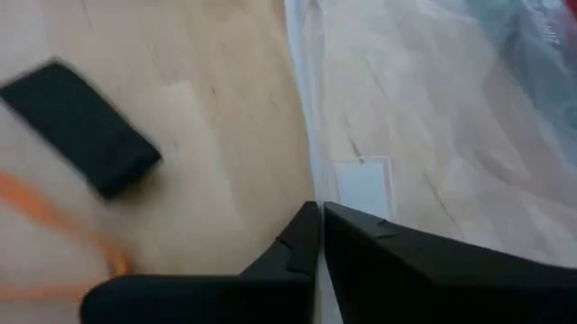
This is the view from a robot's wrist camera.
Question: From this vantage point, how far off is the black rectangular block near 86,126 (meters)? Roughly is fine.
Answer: approximately 0.09 meters

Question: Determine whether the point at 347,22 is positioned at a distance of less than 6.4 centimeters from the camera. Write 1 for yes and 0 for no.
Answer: 0

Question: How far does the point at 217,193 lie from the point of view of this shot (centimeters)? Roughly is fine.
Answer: approximately 11 centimeters

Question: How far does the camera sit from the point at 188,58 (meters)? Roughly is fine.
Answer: approximately 0.12 meters

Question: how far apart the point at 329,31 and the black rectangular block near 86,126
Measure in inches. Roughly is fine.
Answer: approximately 5 inches

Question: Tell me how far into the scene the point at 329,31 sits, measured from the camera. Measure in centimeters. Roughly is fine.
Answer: approximately 15 centimeters

